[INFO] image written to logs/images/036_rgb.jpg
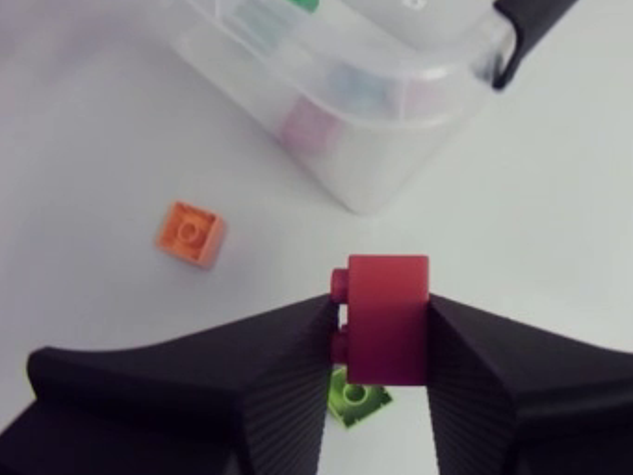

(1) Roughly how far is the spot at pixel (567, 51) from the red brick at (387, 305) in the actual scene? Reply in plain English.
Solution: Straight line: 33 cm.
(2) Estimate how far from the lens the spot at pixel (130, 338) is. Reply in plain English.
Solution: Somewhere near 25 cm.
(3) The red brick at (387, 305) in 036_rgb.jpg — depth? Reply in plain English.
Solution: I'd say 10 cm.
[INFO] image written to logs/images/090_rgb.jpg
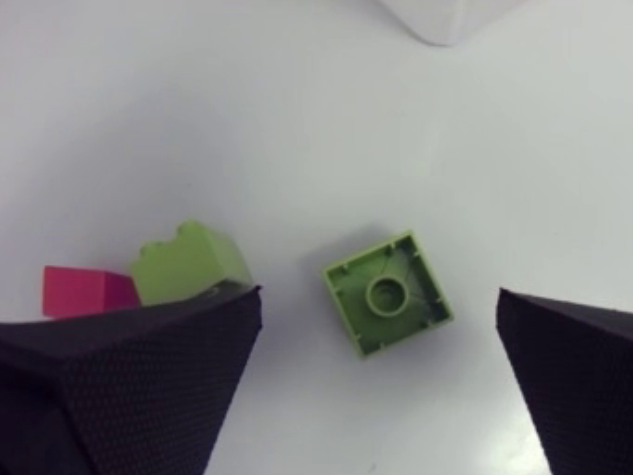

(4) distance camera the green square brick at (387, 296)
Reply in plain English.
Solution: Its depth is about 13 cm.
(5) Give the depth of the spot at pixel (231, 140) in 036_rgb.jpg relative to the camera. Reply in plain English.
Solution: 29 cm, roughly.
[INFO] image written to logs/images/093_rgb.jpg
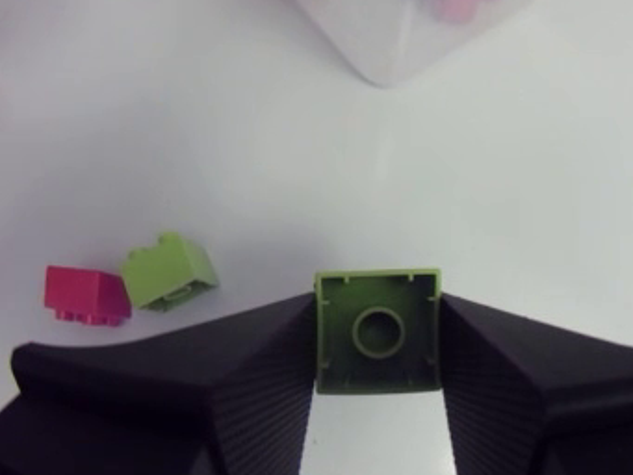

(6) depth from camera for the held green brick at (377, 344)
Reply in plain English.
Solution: It's 10 cm away.
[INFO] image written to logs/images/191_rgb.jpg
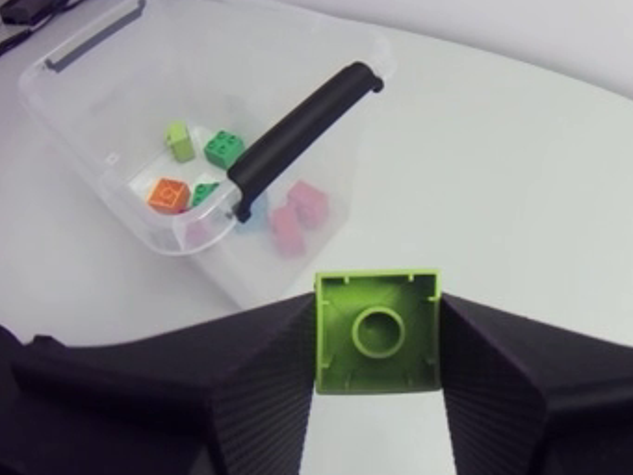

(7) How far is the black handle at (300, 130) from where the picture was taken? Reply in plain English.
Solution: The black handle at (300, 130) sits about 20 cm away.
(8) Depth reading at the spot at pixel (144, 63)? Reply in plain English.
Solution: The spot at pixel (144, 63) sits about 39 cm away.
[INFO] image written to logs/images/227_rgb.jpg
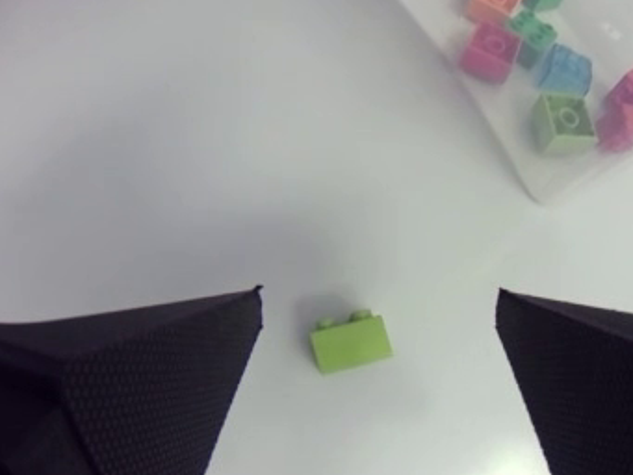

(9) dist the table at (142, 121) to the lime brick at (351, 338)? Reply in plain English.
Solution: roughly 18 cm
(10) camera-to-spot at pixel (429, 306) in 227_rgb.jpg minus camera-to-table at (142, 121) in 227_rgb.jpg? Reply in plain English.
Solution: Roughly -4 cm.
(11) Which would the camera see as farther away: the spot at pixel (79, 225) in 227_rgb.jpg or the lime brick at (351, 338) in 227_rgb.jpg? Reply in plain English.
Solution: The spot at pixel (79, 225) in 227_rgb.jpg is the farther one.
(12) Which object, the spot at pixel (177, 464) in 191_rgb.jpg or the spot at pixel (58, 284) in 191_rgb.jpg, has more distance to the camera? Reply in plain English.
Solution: I'd go with the spot at pixel (58, 284) in 191_rgb.jpg.
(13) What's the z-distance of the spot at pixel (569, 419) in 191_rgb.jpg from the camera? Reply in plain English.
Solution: I'd estimate 4 cm.
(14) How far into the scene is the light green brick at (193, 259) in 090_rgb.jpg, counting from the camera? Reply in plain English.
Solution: Around 13 cm.
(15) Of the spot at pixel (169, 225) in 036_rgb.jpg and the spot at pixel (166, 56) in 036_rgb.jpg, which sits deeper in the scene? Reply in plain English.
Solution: The spot at pixel (166, 56) in 036_rgb.jpg, it's more distant.
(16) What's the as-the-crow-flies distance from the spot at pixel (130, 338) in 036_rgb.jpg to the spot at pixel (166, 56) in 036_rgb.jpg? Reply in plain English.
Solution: Around 22 cm, point to point.
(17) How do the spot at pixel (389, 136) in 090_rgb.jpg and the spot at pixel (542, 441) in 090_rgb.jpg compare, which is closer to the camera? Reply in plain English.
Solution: Looks like the spot at pixel (542, 441) in 090_rgb.jpg.
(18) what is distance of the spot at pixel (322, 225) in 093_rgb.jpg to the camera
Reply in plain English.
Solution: It's about 19 cm away.
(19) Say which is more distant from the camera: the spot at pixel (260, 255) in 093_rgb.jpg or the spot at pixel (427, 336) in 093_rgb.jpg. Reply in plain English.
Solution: The spot at pixel (260, 255) in 093_rgb.jpg, by depth.
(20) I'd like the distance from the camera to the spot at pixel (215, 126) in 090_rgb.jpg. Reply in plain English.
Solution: 17 cm, roughly.
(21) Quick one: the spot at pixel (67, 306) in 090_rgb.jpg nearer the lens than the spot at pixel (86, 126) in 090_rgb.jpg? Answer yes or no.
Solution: Yes.
